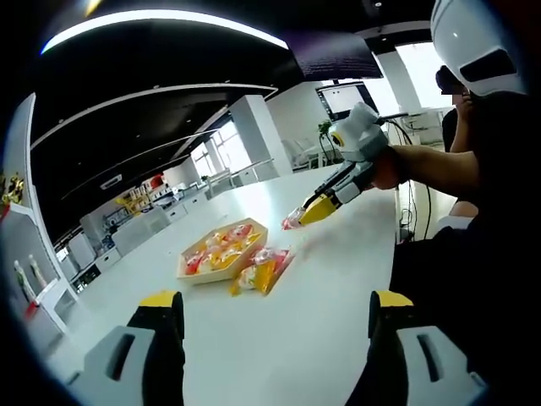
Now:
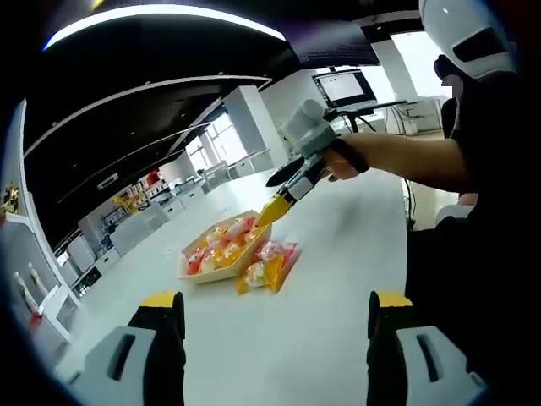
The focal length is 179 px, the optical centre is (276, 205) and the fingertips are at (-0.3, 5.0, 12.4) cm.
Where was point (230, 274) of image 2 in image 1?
[225, 276]
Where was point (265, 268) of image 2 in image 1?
[256, 272]
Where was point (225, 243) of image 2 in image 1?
[223, 247]
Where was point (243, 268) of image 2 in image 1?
[237, 271]
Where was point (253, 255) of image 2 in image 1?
[247, 259]
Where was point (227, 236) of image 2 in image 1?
[226, 241]
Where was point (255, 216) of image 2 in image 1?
[253, 223]
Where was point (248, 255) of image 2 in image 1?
[243, 259]
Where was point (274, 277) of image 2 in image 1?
[265, 280]
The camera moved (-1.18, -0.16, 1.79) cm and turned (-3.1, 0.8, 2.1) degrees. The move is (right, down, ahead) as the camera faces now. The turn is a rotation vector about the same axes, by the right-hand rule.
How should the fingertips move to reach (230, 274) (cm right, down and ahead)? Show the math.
In image 1: (225, 276)
Lens distortion: small
Without the rotation = (225, 276) rotated by (3.1, -0.8, -2.1) degrees = (226, 267)
Parallax in y = 267 - 274 = -7 px, too small to triangulate
Depth ≈ 24.5 cm
Right of the camera ≈ -6.8 cm
Down from the camera ≈ 10.2 cm
Offset = (right, down, depth) - fingertips = (-6.8, 10.2, 24.5) - (-0.3, 5.0, 12.4) = (-6.5, 5.2, 12.1) cm
Between the fingers? no
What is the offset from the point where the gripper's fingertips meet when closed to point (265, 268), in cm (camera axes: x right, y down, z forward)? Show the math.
In image 1: (256, 272)
Lens distortion: small
Without the rotation = (256, 272) rotated by (3.1, -0.8, -2.1) degrees = (256, 262)
Parallax in x = 256 - 265 = -9 px, too small to triangulate
Depth ≈ 22.0 cm
Right of the camera ≈ -1.4 cm
Down from the camera ≈ 8.1 cm
Offset = (right, down, depth) - fingertips = (-1.4, 8.1, 22.0) - (-0.3, 5.0, 12.4) = (-1.1, 3.1, 9.6) cm
Between the fingers? no
